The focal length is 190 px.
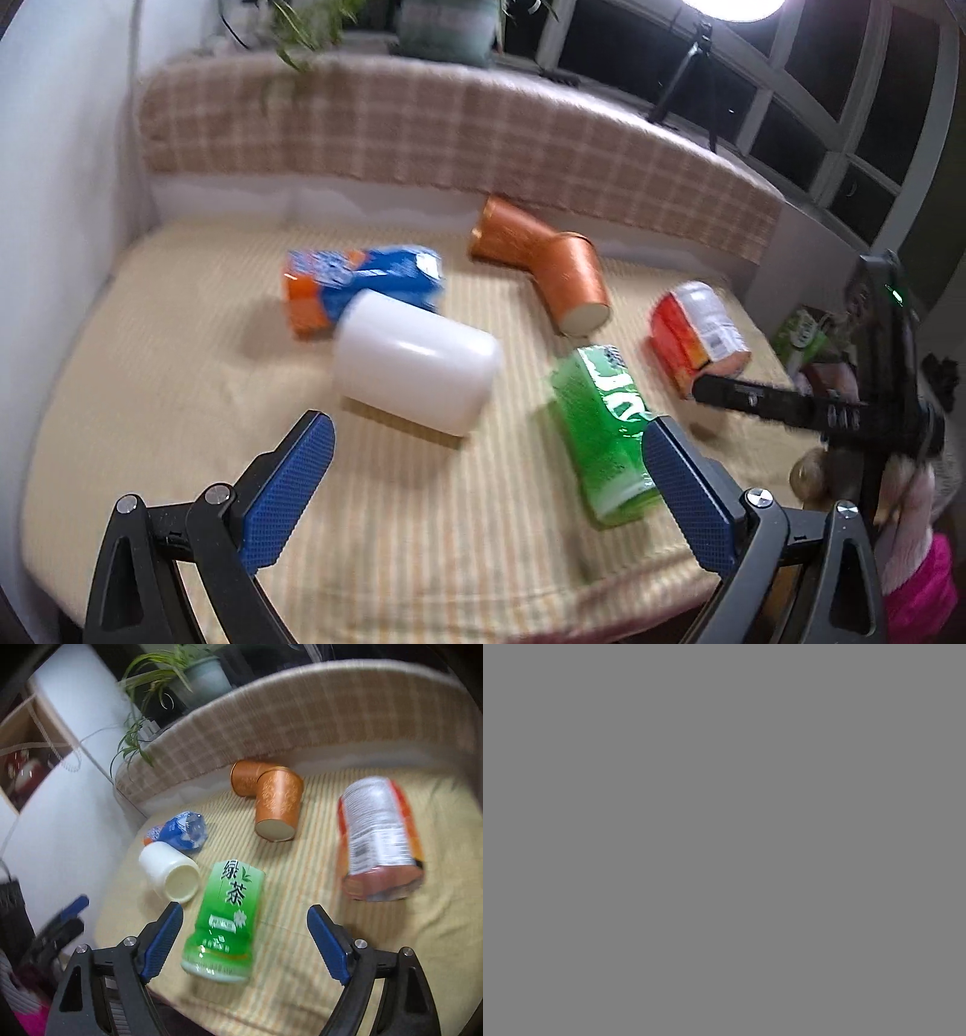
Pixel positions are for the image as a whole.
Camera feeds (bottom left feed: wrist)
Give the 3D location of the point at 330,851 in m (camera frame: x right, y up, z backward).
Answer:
(0.103, 0.001, -0.205)

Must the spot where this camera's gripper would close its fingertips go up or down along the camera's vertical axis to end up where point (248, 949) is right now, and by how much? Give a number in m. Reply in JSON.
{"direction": "down", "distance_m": 0.055}

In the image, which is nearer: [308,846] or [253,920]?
[253,920]

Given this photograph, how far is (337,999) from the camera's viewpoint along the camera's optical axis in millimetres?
111

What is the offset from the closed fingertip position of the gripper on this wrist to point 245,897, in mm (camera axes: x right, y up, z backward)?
(0, -6, -42)

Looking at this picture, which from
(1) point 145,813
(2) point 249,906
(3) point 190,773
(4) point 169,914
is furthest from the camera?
(1) point 145,813

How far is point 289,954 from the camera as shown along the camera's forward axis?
16.0 cm

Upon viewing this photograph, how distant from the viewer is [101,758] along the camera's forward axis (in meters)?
0.435

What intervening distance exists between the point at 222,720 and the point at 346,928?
349 mm

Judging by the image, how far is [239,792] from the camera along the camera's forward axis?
321 mm

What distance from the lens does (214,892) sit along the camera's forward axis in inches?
6.71

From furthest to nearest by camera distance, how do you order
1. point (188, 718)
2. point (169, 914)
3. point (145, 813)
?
point (145, 813) > point (188, 718) > point (169, 914)

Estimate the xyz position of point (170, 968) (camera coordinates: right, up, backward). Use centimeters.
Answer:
(-10.2, -16.1, -20.5)

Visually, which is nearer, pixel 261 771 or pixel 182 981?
pixel 182 981

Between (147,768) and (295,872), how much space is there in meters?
0.435

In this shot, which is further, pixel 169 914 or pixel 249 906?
pixel 249 906

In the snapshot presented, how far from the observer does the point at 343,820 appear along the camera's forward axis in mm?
150

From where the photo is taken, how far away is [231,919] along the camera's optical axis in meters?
0.158

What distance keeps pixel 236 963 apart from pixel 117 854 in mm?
578

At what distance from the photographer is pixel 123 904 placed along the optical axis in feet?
1.144

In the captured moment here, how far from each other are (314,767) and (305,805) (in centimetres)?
9.2

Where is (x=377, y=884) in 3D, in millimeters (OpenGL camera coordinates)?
(100, -24, -111)

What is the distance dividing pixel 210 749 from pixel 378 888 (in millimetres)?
352

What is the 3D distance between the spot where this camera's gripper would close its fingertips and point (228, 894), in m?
0.041

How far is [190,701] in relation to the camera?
0.312 m

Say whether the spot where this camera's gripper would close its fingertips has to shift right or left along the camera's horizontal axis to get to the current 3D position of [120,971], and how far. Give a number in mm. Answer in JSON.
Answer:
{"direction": "left", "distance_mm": 49}

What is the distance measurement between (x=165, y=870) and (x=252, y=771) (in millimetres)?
204
